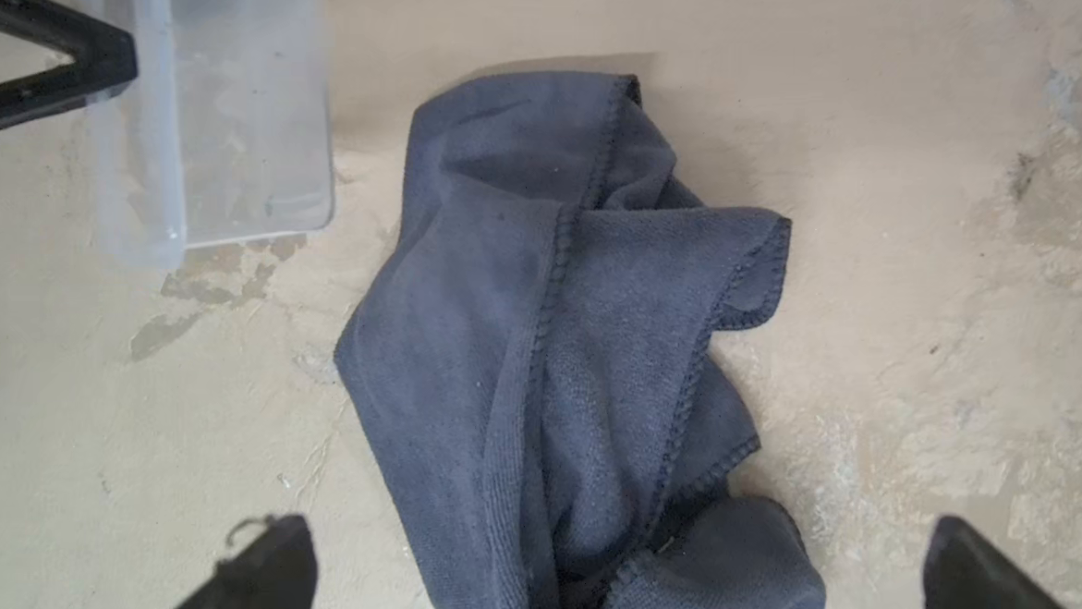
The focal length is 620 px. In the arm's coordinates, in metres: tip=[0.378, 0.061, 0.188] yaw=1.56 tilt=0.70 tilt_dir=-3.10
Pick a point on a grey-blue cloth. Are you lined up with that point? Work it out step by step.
Grey-blue cloth: pixel (553, 415)
Spot straight below the gripper: (641, 453)
Gap right in the image ~ -0.030 m
Gap up in the image ~ 0.014 m
Image right, in the arm's axes = (cos(yaw), sin(yaw)) = (cos(1.56), sin(1.56)) = (0.011, 1.000)
Image up, in the arm's axes = (-sin(yaw), cos(yaw)) = (-1.000, 0.011)
Move = gap right * image right + gap up * image up = -0.030 * (0.011, 1.000) + 0.014 * (-1.000, 0.011) = (-0.014, -0.030) m
New position = tip + move = (0.378, 0.061) + (-0.014, -0.030) = (0.364, 0.031) m
Length of the move = sqrt((-0.014)**2 + (-0.030)**2) = 0.033 m
Lined up (within 0.02 m)? 0.033 >= 0.02, so no
